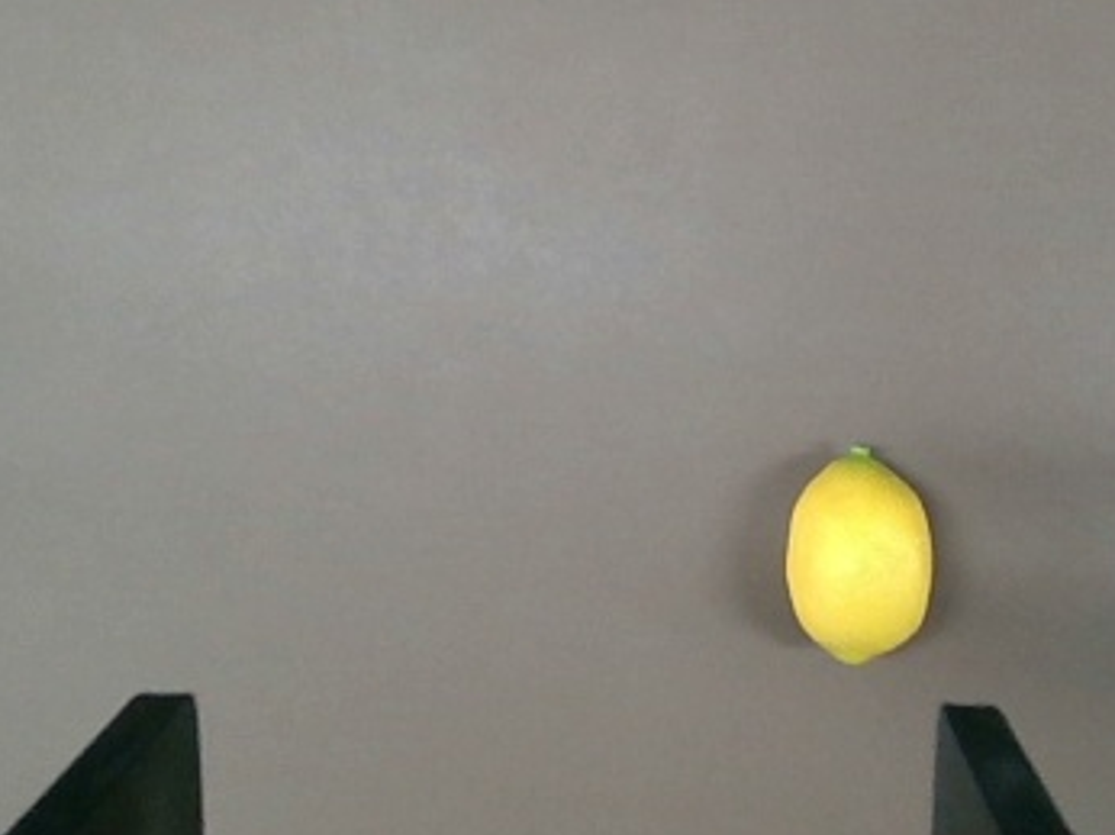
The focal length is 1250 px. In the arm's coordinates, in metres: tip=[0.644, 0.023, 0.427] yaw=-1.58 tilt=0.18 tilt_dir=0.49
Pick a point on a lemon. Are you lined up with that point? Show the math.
Lemon: at (855, 530)
Where the gripper would land: (708, 486)
Gap right in the image ≈ 0.064 m
Gap up in the image ≈ -0.015 m
Image right, in the arm's axes = (cos(yaw), sin(yaw)) = (cos(-1.58), sin(-1.58)) = (-0.009, -1.000)
Image up, in the arm's axes = (-sin(yaw), cos(yaw)) = (1.000, -0.009)
Move = gap right × image right + gap up × image up = 0.064 × (-0.009, -1.000) + (-0.015) × (1.000, -0.009) = (-0.016, -0.064) m
Goal = tip + move = (0.644, 0.023) + (-0.016, -0.064) = (0.628, -0.041) m
Length of the move = √((-0.016)² + (-0.064)²) = 0.066 m
Lined up (within 0.02 m)? 0.066 ≥ 0.02, so no
